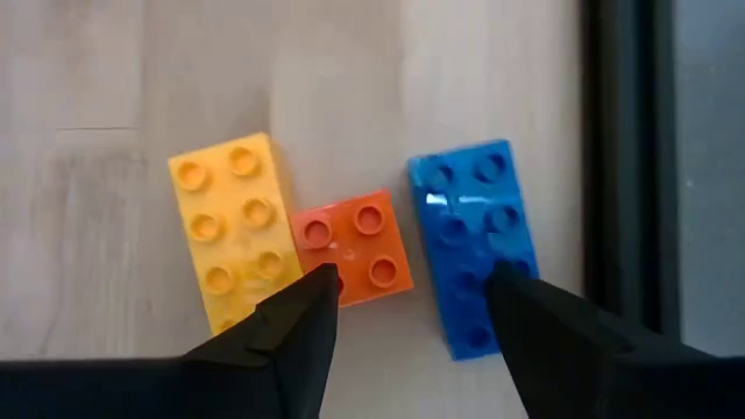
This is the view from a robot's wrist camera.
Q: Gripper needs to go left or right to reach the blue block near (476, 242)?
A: Right.
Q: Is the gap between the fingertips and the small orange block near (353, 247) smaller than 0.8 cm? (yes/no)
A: No.
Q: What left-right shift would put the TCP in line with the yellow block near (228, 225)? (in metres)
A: 0.051 m to the left.
